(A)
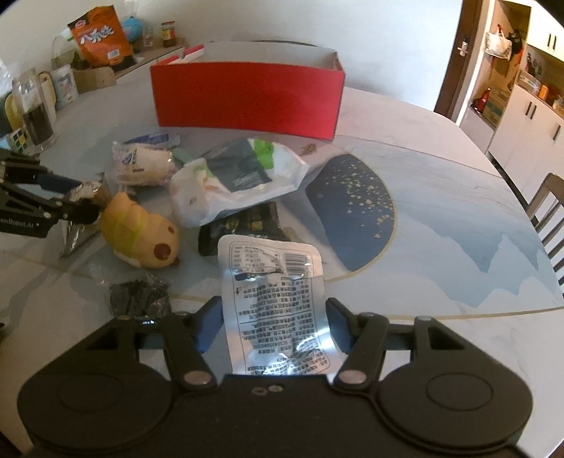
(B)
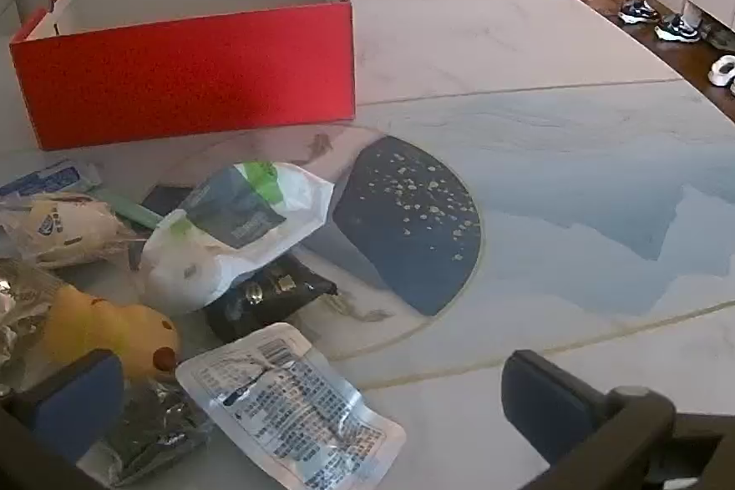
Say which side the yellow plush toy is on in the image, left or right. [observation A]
Left.
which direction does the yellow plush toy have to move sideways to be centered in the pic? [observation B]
Right.
